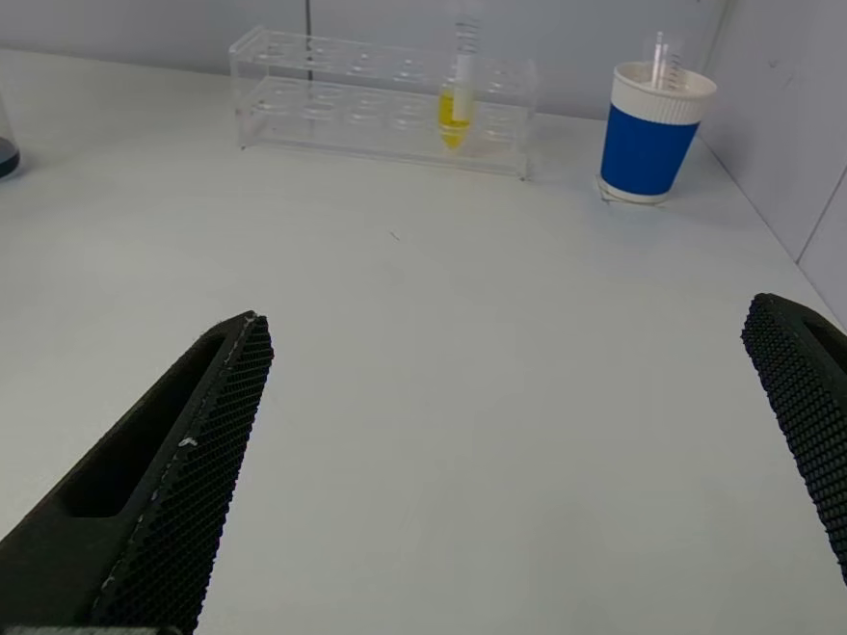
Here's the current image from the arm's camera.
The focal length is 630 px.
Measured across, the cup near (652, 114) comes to 0.06 meters.
